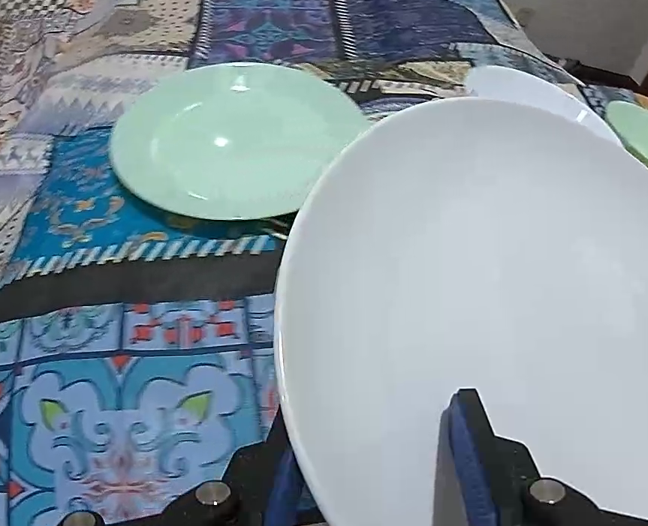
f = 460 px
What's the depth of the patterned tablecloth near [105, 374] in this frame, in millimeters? 204 millimetres
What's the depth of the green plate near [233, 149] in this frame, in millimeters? 318 millimetres
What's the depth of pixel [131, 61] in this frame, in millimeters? 471 millimetres
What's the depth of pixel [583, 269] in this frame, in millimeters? 155 millimetres
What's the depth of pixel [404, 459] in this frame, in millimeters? 103 millimetres
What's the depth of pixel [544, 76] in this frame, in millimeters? 528 millimetres
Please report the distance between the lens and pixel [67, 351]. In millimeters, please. 209 millimetres
